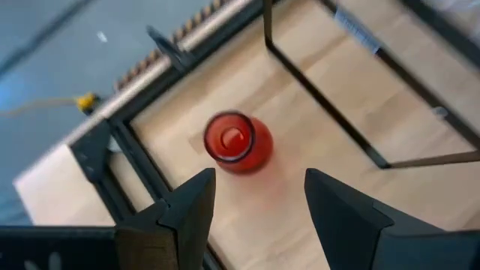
<question>Which side of the fingers is the red vase on, and how far over? I need it in millimetres. Return JSON. Positive means left.</question>
<answer>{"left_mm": 14}</answer>
<question>At what distance from the camera does the red vase appear? I need it in millimetres. Return JSON.</question>
<answer>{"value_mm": 201}</answer>
